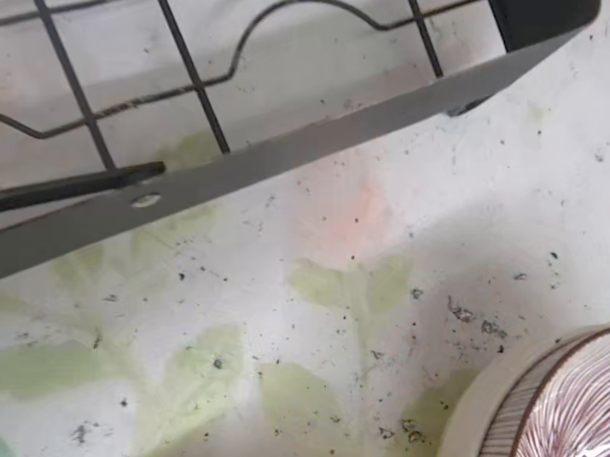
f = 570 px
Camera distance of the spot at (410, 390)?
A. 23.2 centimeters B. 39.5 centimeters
A.
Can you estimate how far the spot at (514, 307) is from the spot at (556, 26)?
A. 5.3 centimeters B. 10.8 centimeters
B.
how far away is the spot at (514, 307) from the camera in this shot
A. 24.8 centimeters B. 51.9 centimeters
A.
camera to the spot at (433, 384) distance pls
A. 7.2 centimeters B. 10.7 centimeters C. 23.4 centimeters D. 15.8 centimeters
C.
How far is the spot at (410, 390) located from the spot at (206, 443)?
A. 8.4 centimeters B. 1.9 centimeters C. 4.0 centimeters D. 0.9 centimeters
A.
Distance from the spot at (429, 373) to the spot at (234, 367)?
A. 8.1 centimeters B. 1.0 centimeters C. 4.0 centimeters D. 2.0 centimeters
A.
